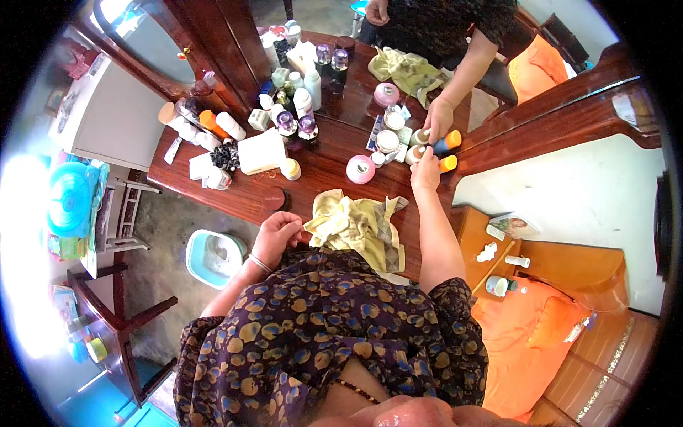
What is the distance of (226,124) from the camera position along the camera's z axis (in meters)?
0.49

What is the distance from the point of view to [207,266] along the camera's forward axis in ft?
3.98

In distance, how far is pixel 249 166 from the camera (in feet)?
1.81

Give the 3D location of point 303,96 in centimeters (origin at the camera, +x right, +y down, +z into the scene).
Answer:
(-8.1, -30.8, 44.9)

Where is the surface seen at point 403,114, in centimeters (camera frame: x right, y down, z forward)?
(18.6, -32.1, 55.1)

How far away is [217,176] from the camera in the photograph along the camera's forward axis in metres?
0.53

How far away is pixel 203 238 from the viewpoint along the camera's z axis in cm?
121.5

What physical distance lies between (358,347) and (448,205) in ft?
1.91

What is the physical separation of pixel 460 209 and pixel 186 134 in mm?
1112

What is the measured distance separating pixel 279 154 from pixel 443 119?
0.46 m

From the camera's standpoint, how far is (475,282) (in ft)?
3.02

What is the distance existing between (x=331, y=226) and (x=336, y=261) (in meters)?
0.24

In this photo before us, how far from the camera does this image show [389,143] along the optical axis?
0.56m

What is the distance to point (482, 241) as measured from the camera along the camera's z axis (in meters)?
0.91

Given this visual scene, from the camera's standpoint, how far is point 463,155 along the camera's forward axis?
48.3 centimetres

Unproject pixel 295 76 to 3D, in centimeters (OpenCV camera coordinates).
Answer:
(-12.2, -42.5, 51.0)

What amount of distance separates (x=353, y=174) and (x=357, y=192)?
92 millimetres

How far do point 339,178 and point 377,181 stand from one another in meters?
0.12
